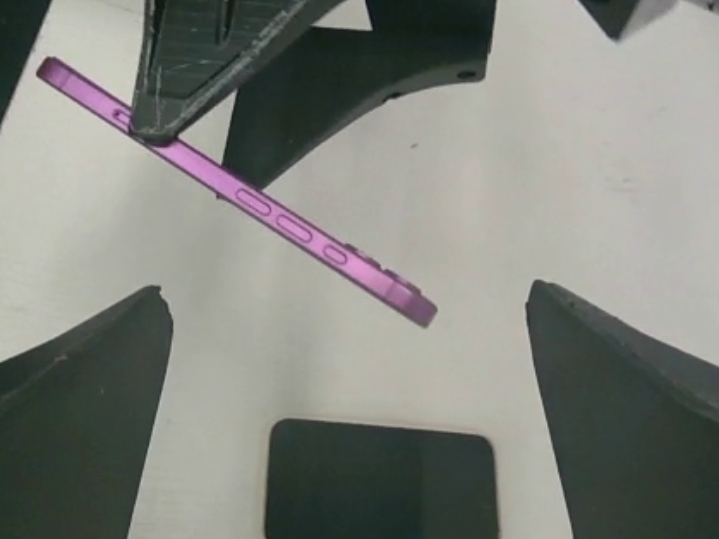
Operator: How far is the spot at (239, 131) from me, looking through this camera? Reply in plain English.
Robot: Seen from the camera, the spot at (239, 131) lies at a depth of 26.3 centimetres.
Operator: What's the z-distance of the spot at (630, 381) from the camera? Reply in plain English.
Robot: Relative to the camera, the spot at (630, 381) sits at a depth of 9.7 centimetres.
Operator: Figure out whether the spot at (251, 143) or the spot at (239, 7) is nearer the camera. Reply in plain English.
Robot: Comparing the spot at (239, 7) and the spot at (251, 143), the smaller distance from the camera belongs to the spot at (239, 7).
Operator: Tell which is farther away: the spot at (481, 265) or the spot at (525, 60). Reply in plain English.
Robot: Of the spot at (481, 265) and the spot at (525, 60), the one farther from the camera is the spot at (525, 60).
